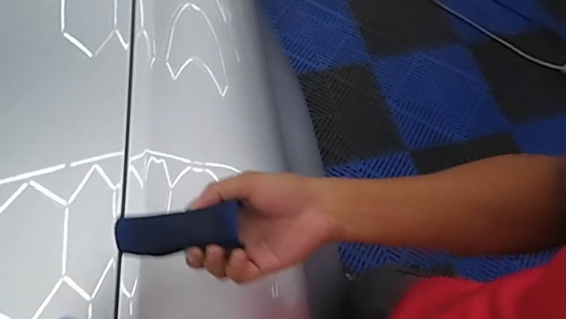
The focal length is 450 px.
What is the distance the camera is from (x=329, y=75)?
5.657 feet

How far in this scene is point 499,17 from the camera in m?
1.857

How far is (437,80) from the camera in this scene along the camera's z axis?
1.750 m

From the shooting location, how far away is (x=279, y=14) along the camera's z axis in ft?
6.071

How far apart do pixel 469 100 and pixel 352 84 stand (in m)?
0.445

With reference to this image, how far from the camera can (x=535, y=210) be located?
1.303ft

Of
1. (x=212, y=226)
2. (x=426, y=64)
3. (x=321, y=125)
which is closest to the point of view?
(x=212, y=226)

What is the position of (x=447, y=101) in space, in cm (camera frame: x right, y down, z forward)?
(62.2, -21.9, 170.0)

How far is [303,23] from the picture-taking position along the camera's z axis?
6.063 feet

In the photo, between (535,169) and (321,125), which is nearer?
(535,169)

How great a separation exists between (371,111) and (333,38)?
0.369 m

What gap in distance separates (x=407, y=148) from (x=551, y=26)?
80.3 centimetres

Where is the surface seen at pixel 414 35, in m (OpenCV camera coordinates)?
(0.539, -0.506, 1.840)

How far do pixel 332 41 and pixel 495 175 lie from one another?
149.2 centimetres

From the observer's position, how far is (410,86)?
173.4 cm

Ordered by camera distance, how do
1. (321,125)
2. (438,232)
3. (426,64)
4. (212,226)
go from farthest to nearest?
(426,64) > (321,125) > (438,232) > (212,226)

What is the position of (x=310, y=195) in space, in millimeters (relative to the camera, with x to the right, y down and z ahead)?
(23, 30, 379)

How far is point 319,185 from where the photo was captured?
15.08 inches

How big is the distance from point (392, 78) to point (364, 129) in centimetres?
26.7

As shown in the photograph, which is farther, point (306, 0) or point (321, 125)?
point (306, 0)

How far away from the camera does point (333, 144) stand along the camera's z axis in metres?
1.598

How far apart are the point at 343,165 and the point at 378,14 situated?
714 millimetres

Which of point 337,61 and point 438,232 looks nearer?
point 438,232
